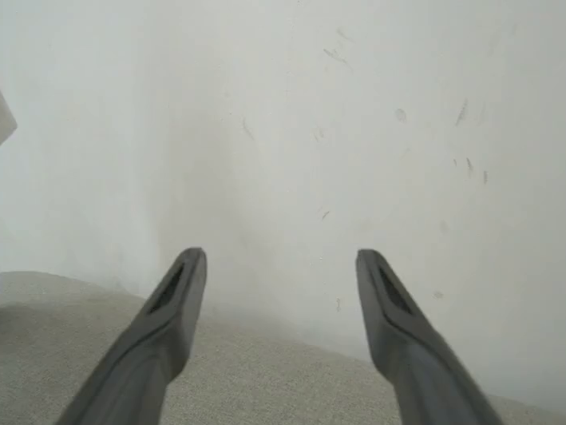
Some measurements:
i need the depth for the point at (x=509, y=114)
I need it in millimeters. 394 mm
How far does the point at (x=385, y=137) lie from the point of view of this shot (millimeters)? 452 mm
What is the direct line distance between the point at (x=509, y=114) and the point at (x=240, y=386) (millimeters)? 370 mm
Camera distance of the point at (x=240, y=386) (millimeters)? 353 mm
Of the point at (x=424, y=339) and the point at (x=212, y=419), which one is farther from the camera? the point at (x=212, y=419)
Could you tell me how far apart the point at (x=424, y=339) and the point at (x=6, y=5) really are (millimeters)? 828 mm
